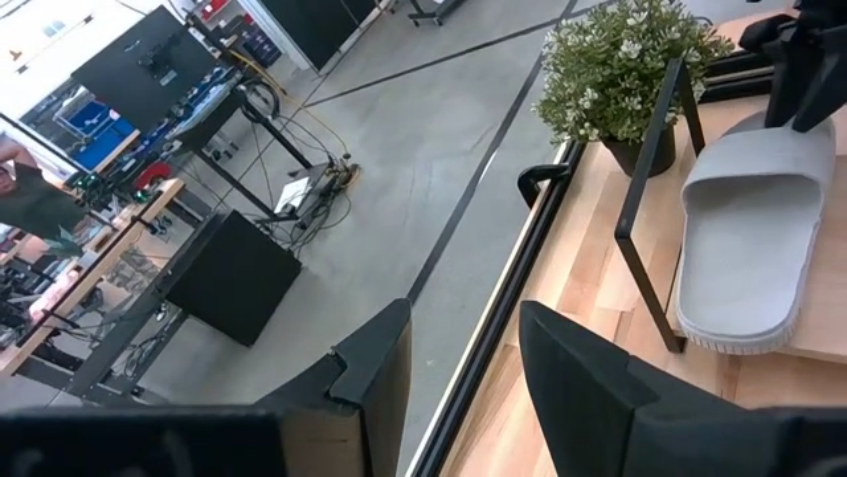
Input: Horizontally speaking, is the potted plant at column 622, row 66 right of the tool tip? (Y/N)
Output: Y.
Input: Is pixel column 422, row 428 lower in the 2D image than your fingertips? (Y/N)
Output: Y.
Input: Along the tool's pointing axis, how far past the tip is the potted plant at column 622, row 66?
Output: The approach depth from the fingertips to the potted plant at column 622, row 66 is about 13.9 in.
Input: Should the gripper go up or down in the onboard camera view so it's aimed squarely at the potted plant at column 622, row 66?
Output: Per the wrist feed, pointing the jaws at the potted plant at column 622, row 66 needs a move up.
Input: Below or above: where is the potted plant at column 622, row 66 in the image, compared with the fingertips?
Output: In the image, the potted plant at column 622, row 66 is above the fingertips.
